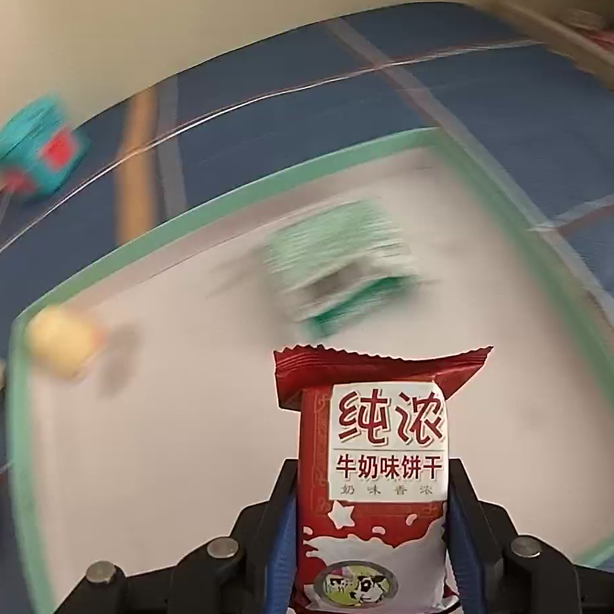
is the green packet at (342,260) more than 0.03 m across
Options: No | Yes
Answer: Yes
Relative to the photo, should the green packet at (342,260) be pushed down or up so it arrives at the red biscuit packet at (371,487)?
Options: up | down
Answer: down
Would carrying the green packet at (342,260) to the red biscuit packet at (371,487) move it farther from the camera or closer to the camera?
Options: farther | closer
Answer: closer
